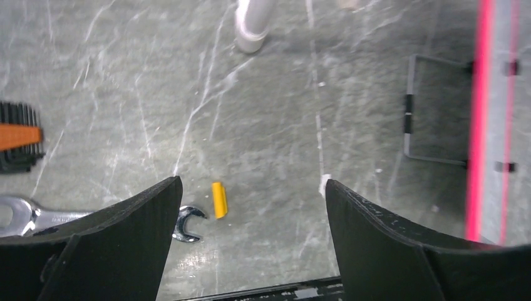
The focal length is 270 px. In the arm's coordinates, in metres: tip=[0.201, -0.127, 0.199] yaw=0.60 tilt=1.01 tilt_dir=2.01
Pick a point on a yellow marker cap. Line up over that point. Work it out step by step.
Yellow marker cap: pixel (218, 189)
Going straight down, the gripper lands at: (223, 181)
Gap right in the picture ~ -0.008 m
Gap up in the picture ~ -0.009 m
Picture right, in the arm's axes = (cos(yaw), sin(yaw)) = (cos(0.60), sin(0.60)) = (0.825, 0.565)
Picture up, in the arm's axes = (-sin(yaw), cos(yaw)) = (-0.565, 0.825)
Move = gap right * picture right + gap up * picture up = -0.008 * (0.825, 0.565) + (-0.009) * (-0.565, 0.825) = (-0.002, -0.012) m
Goal = tip + move = (0.201, -0.127) + (-0.002, -0.012) = (0.199, -0.139) m
Distance to move = sqrt((-0.002)**2 + (-0.012)**2) = 0.012 m
Lined up to begin with (within 0.02 m)? 0.012 < 0.02, so yes
